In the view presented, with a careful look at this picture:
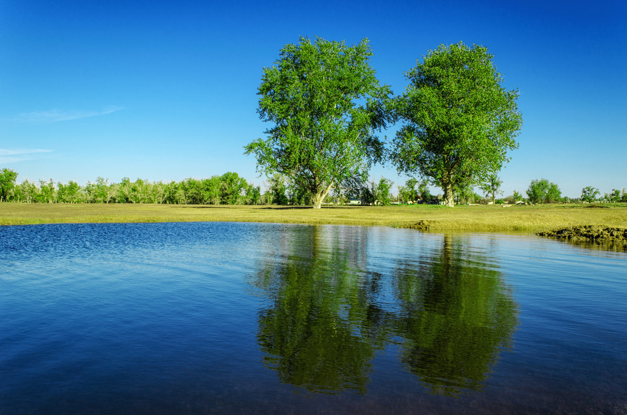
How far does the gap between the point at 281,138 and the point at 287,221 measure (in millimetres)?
17903

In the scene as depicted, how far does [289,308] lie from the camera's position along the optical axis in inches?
383

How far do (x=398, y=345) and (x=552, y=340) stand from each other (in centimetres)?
305

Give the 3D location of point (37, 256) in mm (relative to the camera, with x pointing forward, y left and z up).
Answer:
(17547, 12064, -2127)

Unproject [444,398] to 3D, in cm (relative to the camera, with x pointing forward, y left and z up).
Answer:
(542, -178, -258)

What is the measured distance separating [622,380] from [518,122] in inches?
2440

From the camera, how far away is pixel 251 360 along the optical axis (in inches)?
257

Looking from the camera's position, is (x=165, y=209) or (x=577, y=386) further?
(x=165, y=209)

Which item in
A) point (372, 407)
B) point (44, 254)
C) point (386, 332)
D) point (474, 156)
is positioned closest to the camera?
point (372, 407)

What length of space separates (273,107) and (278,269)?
4605 centimetres

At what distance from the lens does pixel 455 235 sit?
29.8 m

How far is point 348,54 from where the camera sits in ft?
202

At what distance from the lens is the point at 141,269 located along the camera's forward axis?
48.9ft

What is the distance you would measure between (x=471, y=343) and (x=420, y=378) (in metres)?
2.02

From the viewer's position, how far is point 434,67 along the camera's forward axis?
59.7m

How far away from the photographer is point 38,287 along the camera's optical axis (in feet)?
38.3

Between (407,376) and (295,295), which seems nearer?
(407,376)

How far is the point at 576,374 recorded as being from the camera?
20.2ft

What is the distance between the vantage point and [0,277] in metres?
13.1

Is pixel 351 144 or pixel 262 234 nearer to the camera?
pixel 262 234

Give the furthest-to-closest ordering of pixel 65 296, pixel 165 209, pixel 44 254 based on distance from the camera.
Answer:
pixel 165 209 → pixel 44 254 → pixel 65 296

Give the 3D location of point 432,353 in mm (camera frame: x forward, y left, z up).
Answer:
(6969, -2066, -2534)

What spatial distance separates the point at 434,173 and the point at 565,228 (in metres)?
30.4
